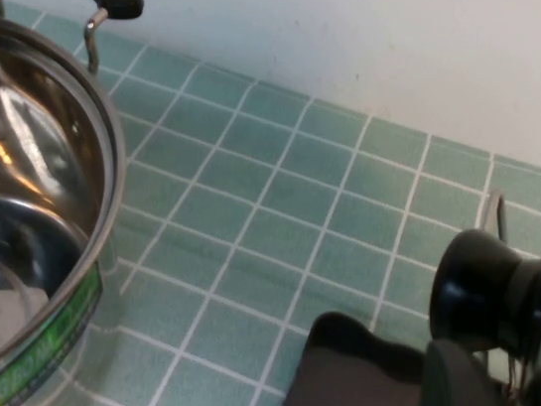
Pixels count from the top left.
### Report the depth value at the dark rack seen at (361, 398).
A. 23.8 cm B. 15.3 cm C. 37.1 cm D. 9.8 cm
C. 37.1 cm

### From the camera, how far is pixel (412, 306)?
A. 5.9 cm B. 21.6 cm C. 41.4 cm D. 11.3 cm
C. 41.4 cm

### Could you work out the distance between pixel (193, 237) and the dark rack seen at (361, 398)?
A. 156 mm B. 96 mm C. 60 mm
A. 156 mm

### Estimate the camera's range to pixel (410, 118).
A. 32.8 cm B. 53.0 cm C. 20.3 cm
B. 53.0 cm

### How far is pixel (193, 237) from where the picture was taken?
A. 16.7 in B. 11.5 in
A. 16.7 in

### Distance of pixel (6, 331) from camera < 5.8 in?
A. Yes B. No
B. No

